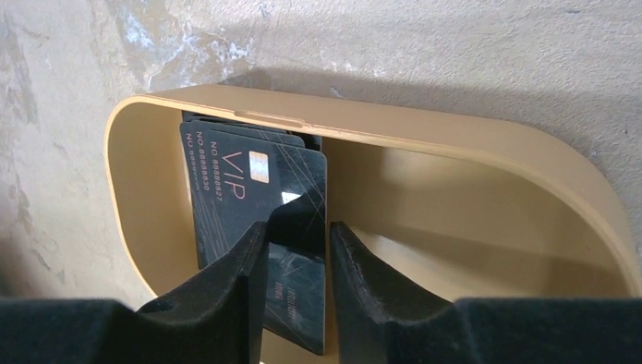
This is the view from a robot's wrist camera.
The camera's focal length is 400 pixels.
Question: Give me the depth of pixel (256, 22).
Answer: Somewhere near 15.9 cm.

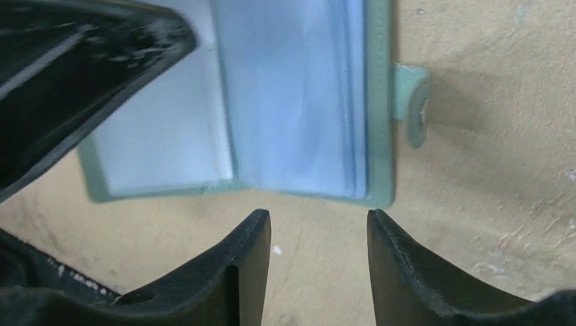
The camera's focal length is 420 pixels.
Question: Give me the depth of pixel (249, 20).
Answer: Somewhere near 18.5 cm.

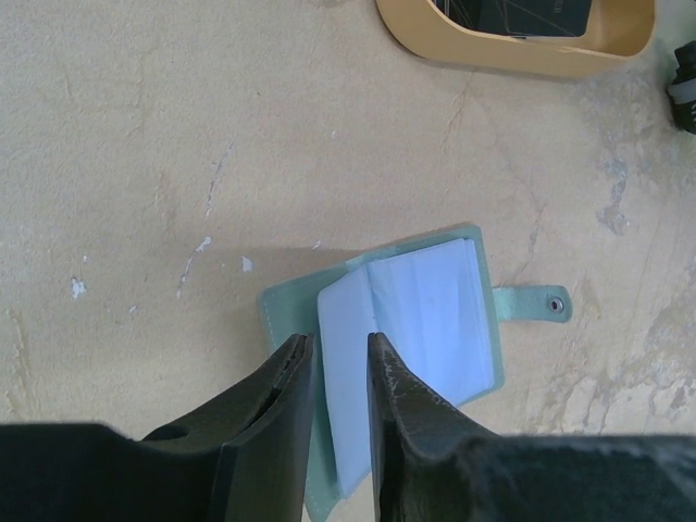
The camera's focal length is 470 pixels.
Question: Give me the depth of pixel (35, 408).
Answer: Somewhere near 19.1 cm.

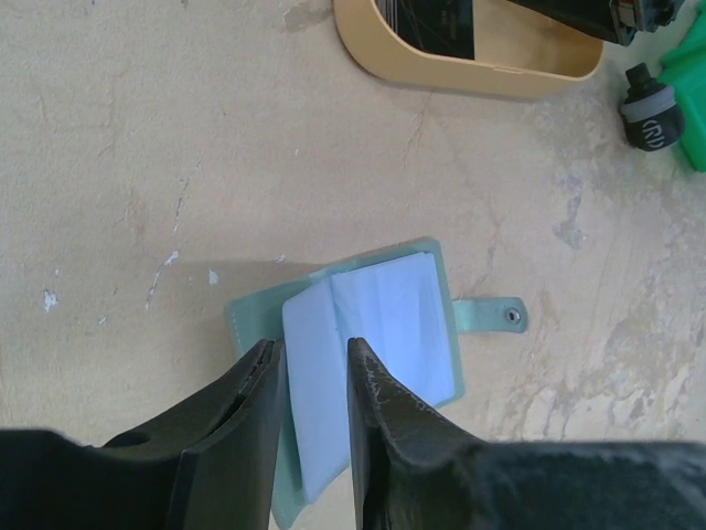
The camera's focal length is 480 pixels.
Question: Give me the depth of pixel (522, 311).
Answer: Somewhere near 33.2 cm.

